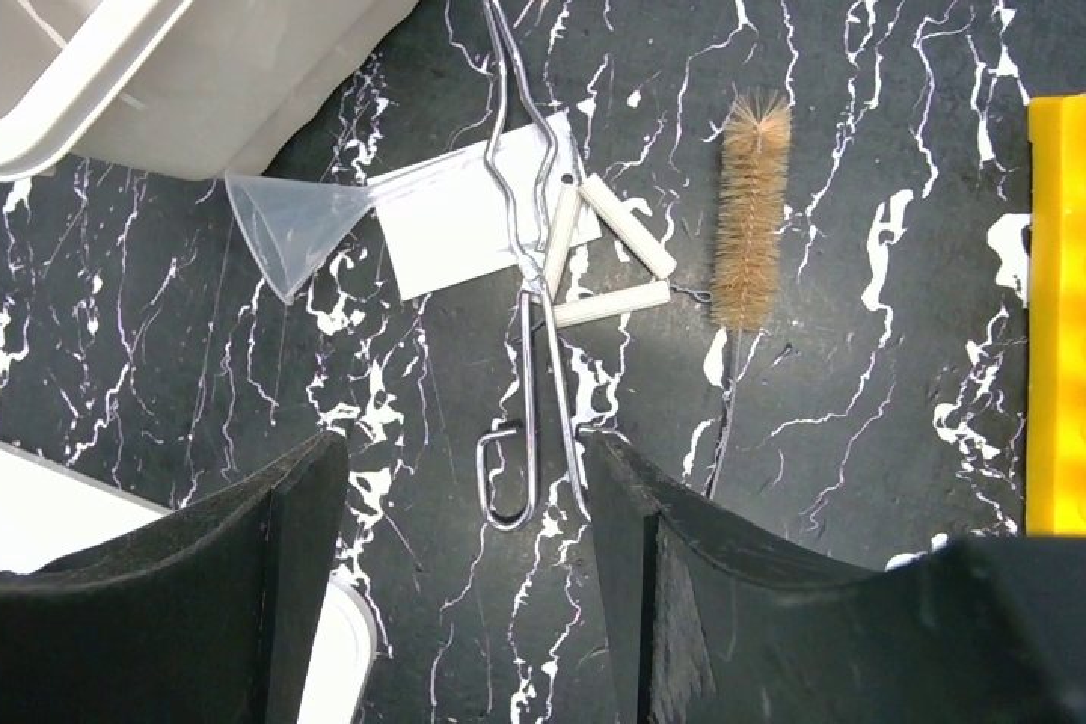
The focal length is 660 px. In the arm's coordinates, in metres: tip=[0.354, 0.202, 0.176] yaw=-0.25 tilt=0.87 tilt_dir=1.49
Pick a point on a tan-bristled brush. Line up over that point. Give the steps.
Tan-bristled brush: at (756, 131)
Spot straight below the gripper: (543, 400)
Gap right in the picture ≈ 0.091 m
Gap up in the picture ≈ 0.111 m
Picture right, in the arm's axes = (cos(yaw), sin(yaw)) = (cos(-0.25), sin(-0.25)) = (0.969, -0.247)
Picture up, in the arm's axes = (-sin(yaw), cos(yaw)) = (0.247, 0.969)
Move = gap right × picture right + gap up × picture up = 0.091 × (0.969, -0.247) + 0.111 × (0.247, 0.969) = (0.116, 0.085) m
Goal = tip + move = (0.354, 0.202) + (0.116, 0.085) = (0.470, 0.287) m
Distance to move = √(0.116² + 0.085²) = 0.144 m
Lined up before the move (within 0.02 m)? 0.144 ≥ 0.02, so no
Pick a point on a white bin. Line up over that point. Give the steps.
White bin: at (169, 86)
Spot straight below the gripper: (543, 400)
Gap right in the picture ≈ -0.110 m
Gap up in the picture ≈ 0.110 m
Picture right, in the arm's axes = (cos(yaw), sin(yaw)) = (cos(-0.25), sin(-0.25)) = (0.969, -0.247)
Picture up, in the arm's axes = (-sin(yaw), cos(yaw)) = (0.247, 0.969)
Move = gap right × picture right + gap up × picture up = -0.110 × (0.969, -0.247) + 0.110 × (0.247, 0.969) = (-0.079, 0.134) m
Goal = tip + move = (0.354, 0.202) + (-0.079, 0.134) = (0.275, 0.336) m
Distance to move = √((-0.079)² + 0.134²) = 0.156 m
Lined up before the move (within 0.02 m)? 0.156 ≥ 0.02, so no
